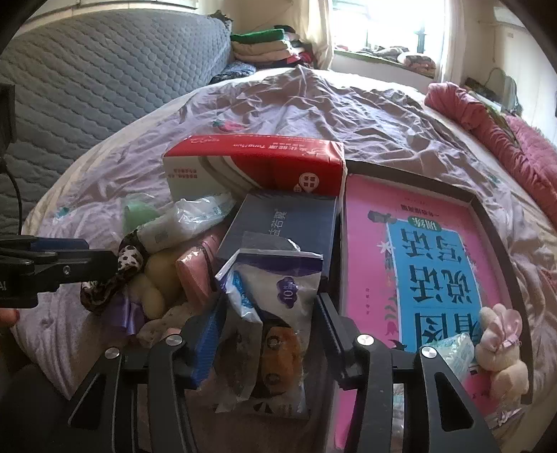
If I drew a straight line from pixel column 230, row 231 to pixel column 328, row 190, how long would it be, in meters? 0.084 m
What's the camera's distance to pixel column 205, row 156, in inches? 7.3 in
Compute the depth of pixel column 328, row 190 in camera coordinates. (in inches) 6.9 in
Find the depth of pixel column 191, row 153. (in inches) 7.5 in
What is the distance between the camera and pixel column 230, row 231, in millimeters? 152 mm
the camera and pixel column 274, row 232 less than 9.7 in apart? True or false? True
